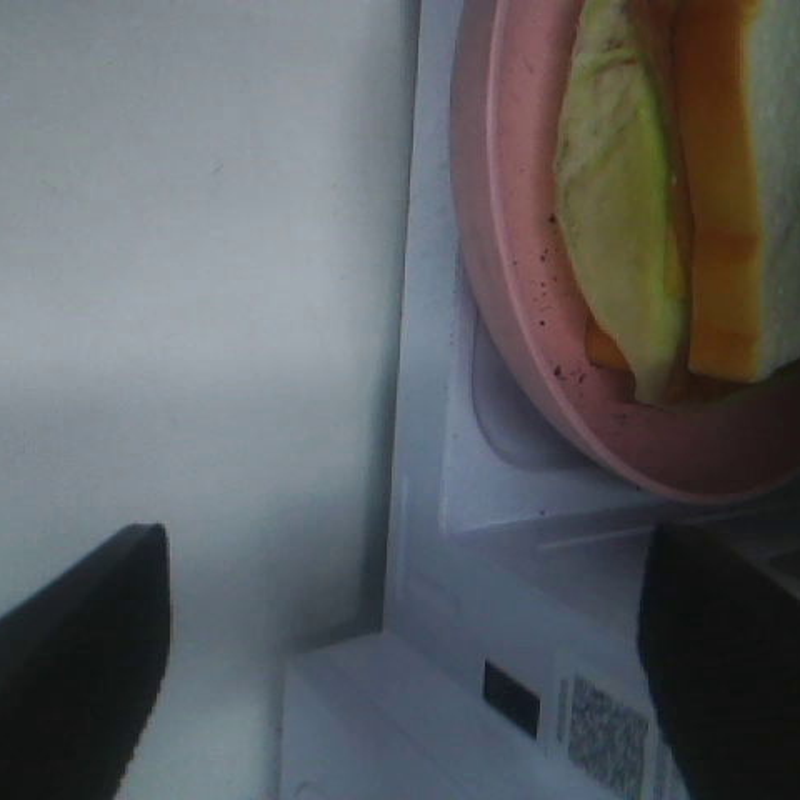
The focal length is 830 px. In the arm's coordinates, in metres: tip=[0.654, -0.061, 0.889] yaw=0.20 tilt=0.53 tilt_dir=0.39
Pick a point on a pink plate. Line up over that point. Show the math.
Pink plate: pixel (722, 450)
Spot straight below the gripper: (147, 358)
Gap right in the picture ≈ 0.162 m
Gap up in the picture ≈ -0.034 m
Picture right, in the arm's axes = (cos(yaw), sin(yaw)) = (cos(0.20), sin(0.20)) = (0.980, 0.199)
Picture up, in the arm's axes = (-sin(yaw), cos(yaw)) = (-0.199, 0.980)
Move = gap right · picture right + gap up · picture up = 0.162 · (0.980, 0.199) + (-0.034) · (-0.199, 0.980) = (0.166, -0.001) m
Goal = tip + move = (0.654, -0.061) + (0.166, -0.001) = (0.820, -0.062) m
Length of the move = √(0.166² + (-0.001)²) = 0.166 m
Lined up already (within 0.02 m)? 0.166 ≥ 0.02, so no
